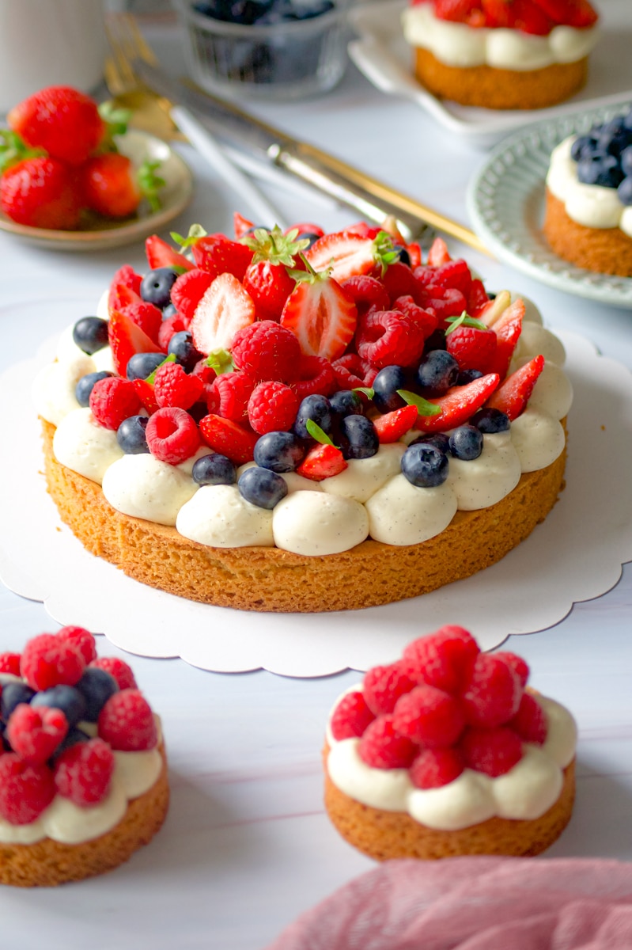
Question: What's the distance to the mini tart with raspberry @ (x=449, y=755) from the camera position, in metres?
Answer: 0.517 metres

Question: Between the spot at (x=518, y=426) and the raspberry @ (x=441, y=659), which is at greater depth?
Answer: the spot at (x=518, y=426)

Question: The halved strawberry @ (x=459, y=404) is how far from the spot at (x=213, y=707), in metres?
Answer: 0.144 metres

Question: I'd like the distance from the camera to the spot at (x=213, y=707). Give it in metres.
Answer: 0.588 metres

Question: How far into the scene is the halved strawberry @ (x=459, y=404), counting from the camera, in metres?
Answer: 0.622 metres

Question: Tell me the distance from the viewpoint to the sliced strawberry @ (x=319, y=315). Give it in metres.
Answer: 0.632 metres

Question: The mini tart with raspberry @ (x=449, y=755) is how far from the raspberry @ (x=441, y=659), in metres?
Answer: 0.030 metres

